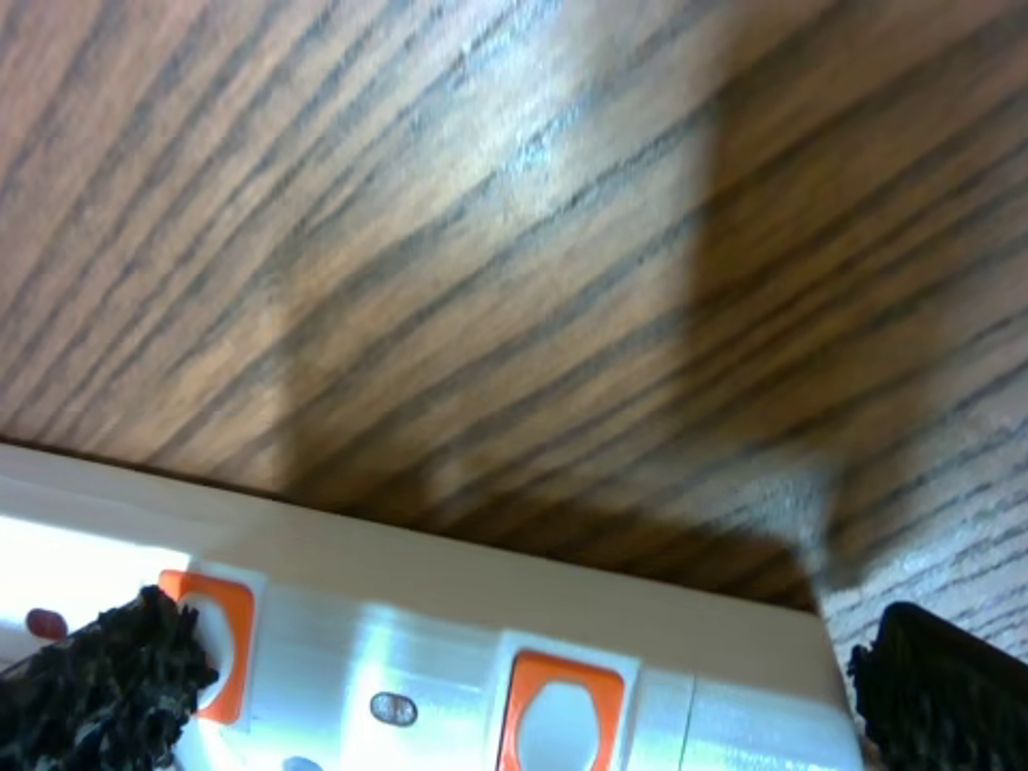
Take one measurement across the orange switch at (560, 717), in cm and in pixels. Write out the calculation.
Real span: about 1.5 cm
Opposite edges: (506, 709), (618, 726)
Span in pixels = sqrt((618 - 506)^2 + (726 - 709)^2) = 113 px
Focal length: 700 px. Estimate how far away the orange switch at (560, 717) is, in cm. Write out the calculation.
Depth = focal length * real span / span in pixels = 700 * 1.5 / 113 = 9.3 cm
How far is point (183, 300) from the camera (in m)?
0.106
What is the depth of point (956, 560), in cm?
10.1
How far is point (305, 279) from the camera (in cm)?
10.1
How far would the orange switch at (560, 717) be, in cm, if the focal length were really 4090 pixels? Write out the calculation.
Depth = focal length * real span / span in pixels = 4090 * 1.5 / 113 = 54.3 cm
